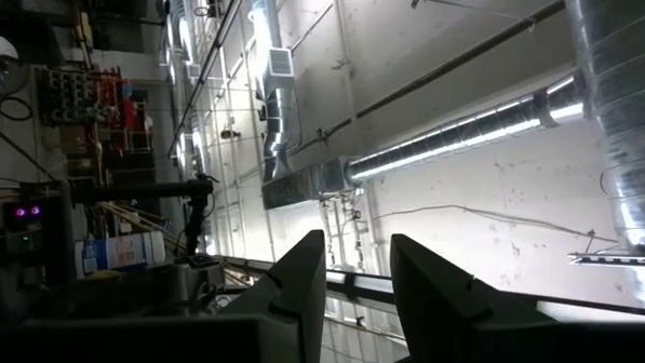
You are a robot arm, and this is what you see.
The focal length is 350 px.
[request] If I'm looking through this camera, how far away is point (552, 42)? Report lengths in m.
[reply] 1.81
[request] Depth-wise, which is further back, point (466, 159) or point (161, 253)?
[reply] point (466, 159)
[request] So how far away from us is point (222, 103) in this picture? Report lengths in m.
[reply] 5.07
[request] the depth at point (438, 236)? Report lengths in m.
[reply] 2.49
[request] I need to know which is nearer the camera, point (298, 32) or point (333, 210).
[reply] point (333, 210)
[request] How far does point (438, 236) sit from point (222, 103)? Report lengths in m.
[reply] 3.76
